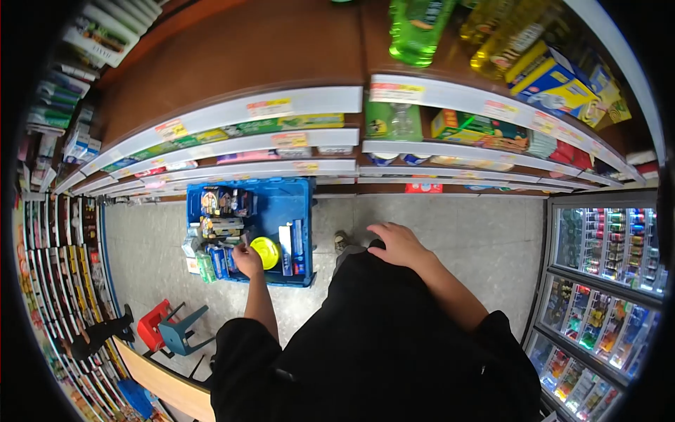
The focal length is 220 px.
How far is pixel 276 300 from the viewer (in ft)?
5.440

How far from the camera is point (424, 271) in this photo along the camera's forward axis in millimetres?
436

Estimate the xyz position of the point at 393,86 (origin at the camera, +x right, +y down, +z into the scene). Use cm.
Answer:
(5.6, -15.1, 21.7)

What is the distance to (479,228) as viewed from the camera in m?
1.568

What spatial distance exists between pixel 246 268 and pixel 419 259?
1.702ft

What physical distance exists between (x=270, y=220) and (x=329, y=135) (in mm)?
798

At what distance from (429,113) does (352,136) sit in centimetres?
22.6

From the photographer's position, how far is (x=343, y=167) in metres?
0.945

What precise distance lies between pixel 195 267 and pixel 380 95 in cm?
95.5

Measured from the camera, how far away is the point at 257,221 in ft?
3.577

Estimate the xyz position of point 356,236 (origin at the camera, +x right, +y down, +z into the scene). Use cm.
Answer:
(8.3, 16.6, 164.1)

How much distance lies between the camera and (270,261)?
859 millimetres

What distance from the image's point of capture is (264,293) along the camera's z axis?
1.910 feet

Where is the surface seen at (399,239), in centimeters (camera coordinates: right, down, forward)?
(11.8, 5.4, 46.3)

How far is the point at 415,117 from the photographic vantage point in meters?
0.437

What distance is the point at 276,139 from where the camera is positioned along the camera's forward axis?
0.400 m
